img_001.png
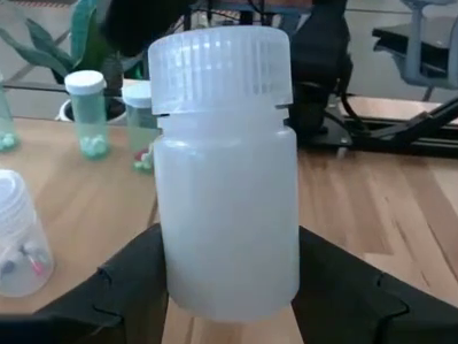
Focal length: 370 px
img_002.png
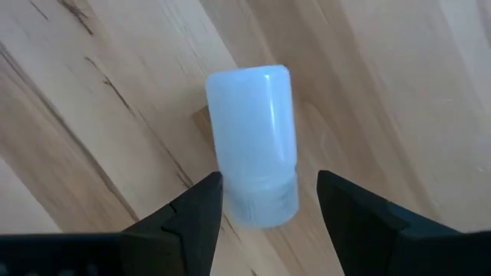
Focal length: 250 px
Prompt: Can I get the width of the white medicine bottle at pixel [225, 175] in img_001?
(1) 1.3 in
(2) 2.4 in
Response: (1) 1.3 in

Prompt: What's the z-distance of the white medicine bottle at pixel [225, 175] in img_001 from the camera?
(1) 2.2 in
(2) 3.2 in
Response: (2) 3.2 in

